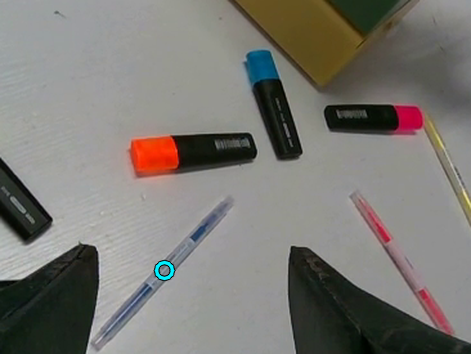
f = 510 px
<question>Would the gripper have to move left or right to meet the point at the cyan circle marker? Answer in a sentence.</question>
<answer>The answer is left.</answer>
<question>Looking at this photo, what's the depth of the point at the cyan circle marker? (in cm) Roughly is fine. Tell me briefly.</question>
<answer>Approximately 36cm.</answer>
